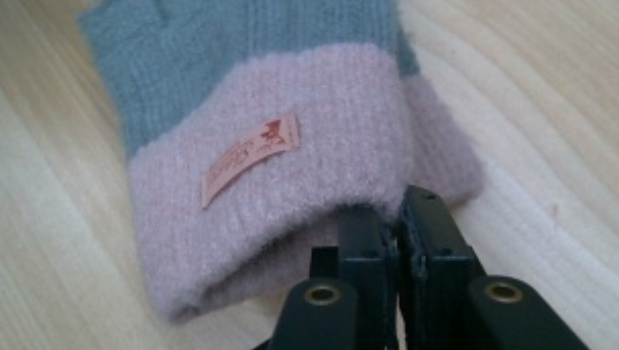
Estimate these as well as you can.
How far off is the point at (607, 300) from the point at (477, 178), in centimetres? A rough figure will do. Answer in a sentence. -> Taking depth into account, the point at (477, 178) and the point at (607, 300) are 6 centimeters apart.
How far off is the point at (115, 64) from the point at (538, 3), in centimetres? A rough figure will do. Answer in a sentence. -> Taking depth into account, the point at (538, 3) and the point at (115, 64) are 18 centimeters apart.
How far off is the point at (536, 214) from the point at (220, 78), in centimetres? A rough figure will do. Answer in a sentence. -> Taking depth into account, the point at (220, 78) and the point at (536, 214) are 13 centimeters apart.
How far is the point at (538, 3) from where the picture was taken, in centimetres? A rough figure will do. Answer in a sentence. -> Looking through the camera, the point at (538, 3) is about 19 centimeters away.
Depth reading at the point at (571, 114), in centimetres? A rough figure will do. Answer in a sentence. -> The z-distance from the camera to the point at (571, 114) is 17 centimeters.
which of the point at (115, 64) and the point at (607, 300) does the camera see from farther away
Answer in a sentence. -> In this photo, of the point at (115, 64) and the point at (607, 300), the more distant one is the point at (115, 64).
i need the depth for the point at (220, 78)
(in centimetres) A rough figure will do. Answer in a sentence. -> The photo places the point at (220, 78) at a depth of 16 centimeters.
